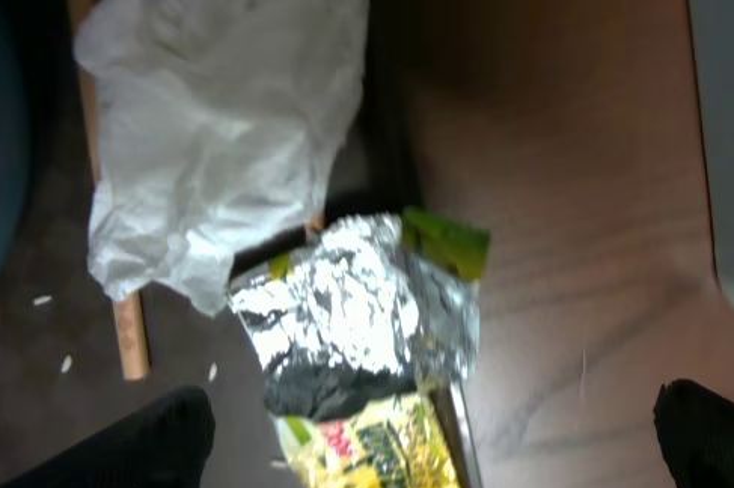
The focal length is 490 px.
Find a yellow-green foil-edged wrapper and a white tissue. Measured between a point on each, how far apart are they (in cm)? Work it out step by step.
Yellow-green foil-edged wrapper: at (370, 460), depth ≈ 18.1 cm
White tissue: at (223, 62), depth ≈ 13.0 cm
Gap across the image ≈ 13.4 cm
Depth gap = 18.1 - 13.0 = 5.1 cm
Straight-line distance = √(gap across the image² + depth gap²) = √(13.4² + 5.1²) = 14.3 cm
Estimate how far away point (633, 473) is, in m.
0.214
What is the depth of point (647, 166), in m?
0.182
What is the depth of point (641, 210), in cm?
18.6
